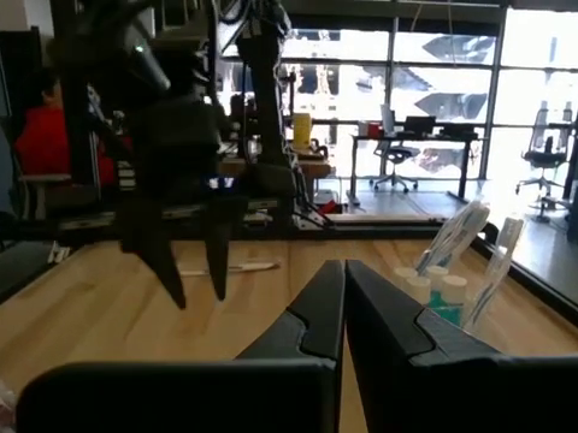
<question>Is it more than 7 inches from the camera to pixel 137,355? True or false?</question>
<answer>True.</answer>
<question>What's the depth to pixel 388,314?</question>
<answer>Roughly 7.2 centimetres.</answer>
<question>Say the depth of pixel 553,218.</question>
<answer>Roughly 352.0 centimetres.</answer>
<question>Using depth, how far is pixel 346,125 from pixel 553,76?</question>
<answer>Roughly 227.6 centimetres.</answer>
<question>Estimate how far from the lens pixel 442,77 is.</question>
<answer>Roughly 423.2 centimetres.</answer>
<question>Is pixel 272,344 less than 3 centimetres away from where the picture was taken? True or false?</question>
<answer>False.</answer>
